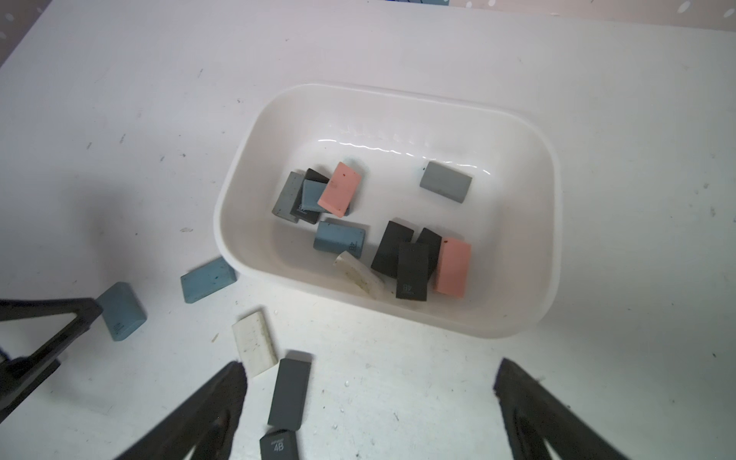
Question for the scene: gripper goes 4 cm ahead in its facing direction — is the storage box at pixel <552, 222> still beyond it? Yep.
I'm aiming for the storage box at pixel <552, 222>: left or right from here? Right.
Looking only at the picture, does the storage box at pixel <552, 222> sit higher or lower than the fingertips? Higher.
